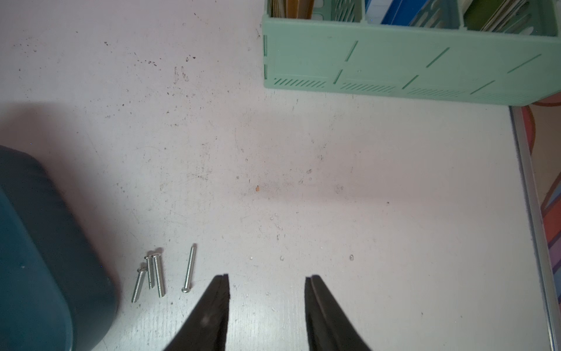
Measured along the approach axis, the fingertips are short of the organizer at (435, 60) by 15.2 cm.
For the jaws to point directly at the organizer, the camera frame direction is up.
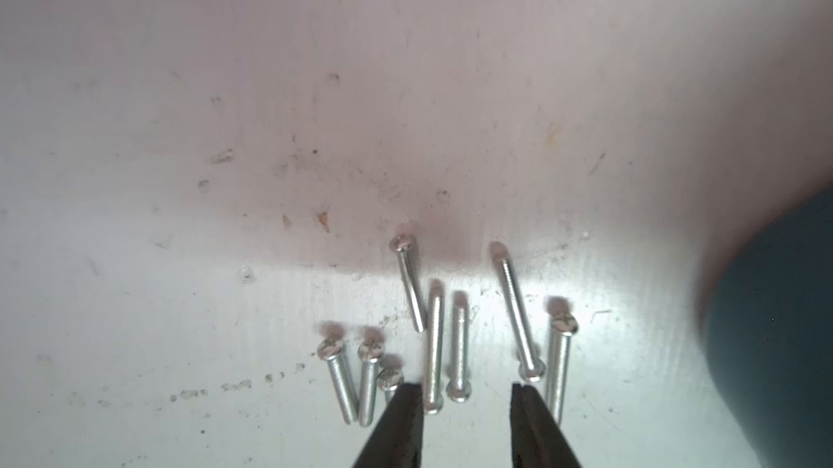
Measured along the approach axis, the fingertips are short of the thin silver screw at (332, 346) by 2.9 cm.
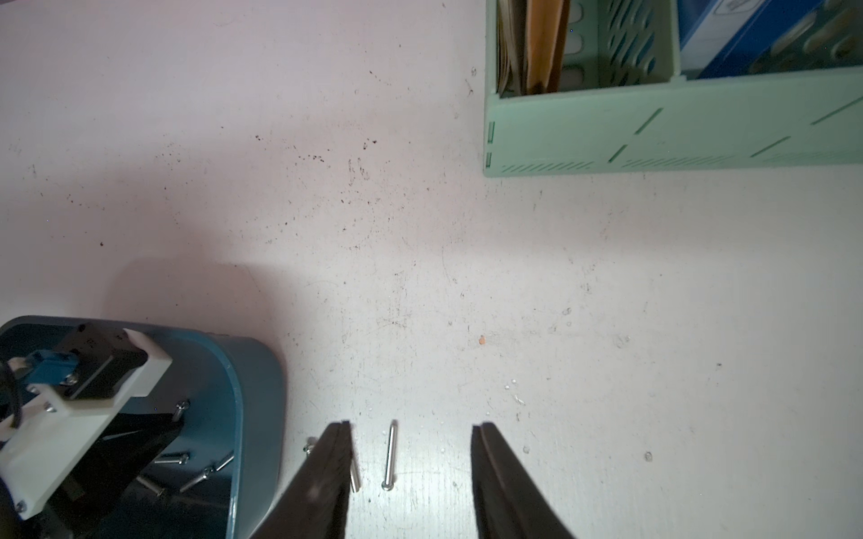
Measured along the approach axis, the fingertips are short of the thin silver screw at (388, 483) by 7.5 cm.
